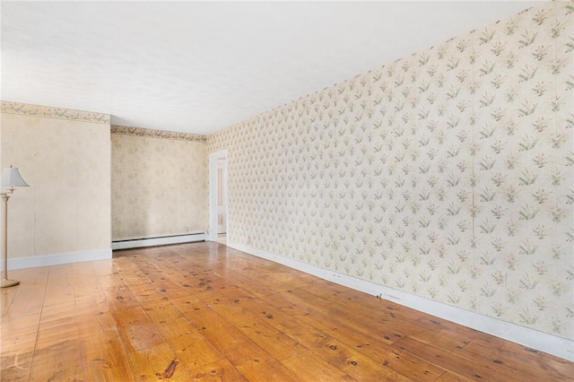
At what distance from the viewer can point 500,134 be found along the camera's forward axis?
241 centimetres

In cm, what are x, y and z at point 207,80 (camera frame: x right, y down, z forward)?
(-105, -146, 372)

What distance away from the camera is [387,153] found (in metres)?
3.24

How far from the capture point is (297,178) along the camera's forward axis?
455cm

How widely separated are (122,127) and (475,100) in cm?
660

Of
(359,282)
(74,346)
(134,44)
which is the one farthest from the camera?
(359,282)

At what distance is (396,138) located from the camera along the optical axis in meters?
3.15

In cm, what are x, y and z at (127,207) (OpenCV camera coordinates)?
(-362, 38, 641)

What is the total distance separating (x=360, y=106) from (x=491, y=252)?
212 cm

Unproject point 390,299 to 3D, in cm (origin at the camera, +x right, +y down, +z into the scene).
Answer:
(118, 124, 321)

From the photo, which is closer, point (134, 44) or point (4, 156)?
point (134, 44)

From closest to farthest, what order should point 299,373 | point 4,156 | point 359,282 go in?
point 299,373 → point 359,282 → point 4,156

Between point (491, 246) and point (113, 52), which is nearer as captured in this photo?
point (491, 246)

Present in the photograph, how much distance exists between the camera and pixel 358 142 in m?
3.57

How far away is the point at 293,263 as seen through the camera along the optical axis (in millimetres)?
4598

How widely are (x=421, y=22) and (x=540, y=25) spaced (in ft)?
2.85

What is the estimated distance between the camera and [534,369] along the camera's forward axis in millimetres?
1983

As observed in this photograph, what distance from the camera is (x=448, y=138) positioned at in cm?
272

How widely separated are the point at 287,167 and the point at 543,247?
3342mm

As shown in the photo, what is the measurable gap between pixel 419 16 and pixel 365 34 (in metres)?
0.47

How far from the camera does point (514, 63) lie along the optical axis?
2.34 metres

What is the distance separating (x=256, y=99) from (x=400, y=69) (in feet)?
7.28

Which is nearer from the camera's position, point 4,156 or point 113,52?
point 113,52
